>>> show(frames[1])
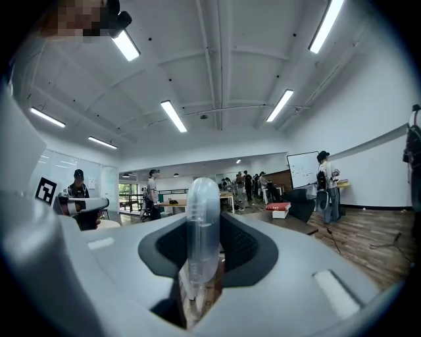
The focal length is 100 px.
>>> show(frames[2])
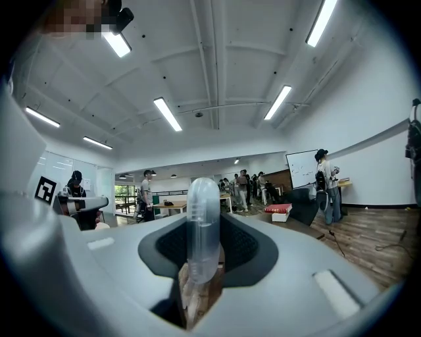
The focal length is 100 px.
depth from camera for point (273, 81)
1.79 m
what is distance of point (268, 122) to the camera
3.56 m
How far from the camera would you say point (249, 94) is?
2.30 m
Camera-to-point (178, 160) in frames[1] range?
3.88 m
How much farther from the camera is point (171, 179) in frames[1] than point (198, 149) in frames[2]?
1.86 m
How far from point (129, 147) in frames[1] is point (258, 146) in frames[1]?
6.06 m
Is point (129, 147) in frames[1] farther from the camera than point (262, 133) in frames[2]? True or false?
true
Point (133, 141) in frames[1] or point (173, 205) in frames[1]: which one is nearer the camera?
point (173, 205) in frames[1]
